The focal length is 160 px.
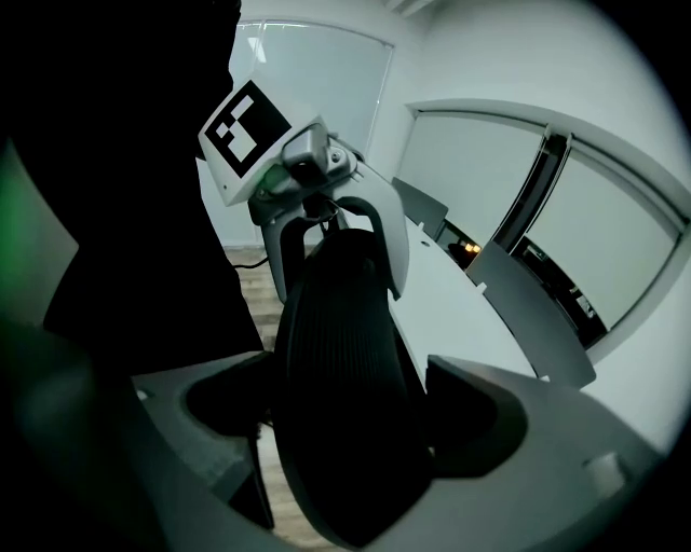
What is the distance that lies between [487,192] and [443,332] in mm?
981

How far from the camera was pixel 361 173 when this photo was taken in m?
0.12

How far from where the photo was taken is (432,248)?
101.4 centimetres

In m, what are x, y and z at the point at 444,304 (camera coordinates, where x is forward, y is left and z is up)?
(0.648, -0.433, -0.134)

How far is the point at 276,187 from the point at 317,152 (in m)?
0.04

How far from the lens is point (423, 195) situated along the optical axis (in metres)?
1.14

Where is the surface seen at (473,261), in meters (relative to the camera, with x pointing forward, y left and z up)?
(0.793, -0.731, 0.073)

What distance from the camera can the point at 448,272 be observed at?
0.84 meters

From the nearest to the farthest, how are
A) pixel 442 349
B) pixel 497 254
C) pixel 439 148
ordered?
pixel 442 349 < pixel 497 254 < pixel 439 148

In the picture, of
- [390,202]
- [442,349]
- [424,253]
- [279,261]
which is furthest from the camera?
[424,253]

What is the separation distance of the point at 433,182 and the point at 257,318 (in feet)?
6.31

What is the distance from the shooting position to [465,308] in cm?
64.8

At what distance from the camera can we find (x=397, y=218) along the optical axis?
125 millimetres

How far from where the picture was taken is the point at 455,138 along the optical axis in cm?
92.3

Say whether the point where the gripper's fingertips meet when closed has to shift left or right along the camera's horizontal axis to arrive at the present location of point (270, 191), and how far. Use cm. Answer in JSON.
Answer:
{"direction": "left", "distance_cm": 5.7}

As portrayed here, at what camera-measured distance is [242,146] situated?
95 mm

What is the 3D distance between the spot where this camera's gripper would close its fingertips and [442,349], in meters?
0.55

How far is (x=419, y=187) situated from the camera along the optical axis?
4.587 feet

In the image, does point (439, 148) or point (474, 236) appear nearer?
point (474, 236)

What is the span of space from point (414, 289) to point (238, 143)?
2.378 ft

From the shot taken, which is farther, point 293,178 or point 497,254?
point 497,254

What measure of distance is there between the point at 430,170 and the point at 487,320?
4.353ft

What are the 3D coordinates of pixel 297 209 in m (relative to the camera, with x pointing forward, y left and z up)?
(0.132, 0.042, 0.056)

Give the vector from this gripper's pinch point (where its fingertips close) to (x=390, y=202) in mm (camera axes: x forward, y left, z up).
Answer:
(15, -42, 111)

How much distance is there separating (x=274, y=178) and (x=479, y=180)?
1.33 meters

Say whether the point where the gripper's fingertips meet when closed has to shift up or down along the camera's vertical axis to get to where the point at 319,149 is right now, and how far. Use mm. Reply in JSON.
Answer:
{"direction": "up", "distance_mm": 142}

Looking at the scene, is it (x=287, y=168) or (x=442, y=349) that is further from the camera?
(x=442, y=349)
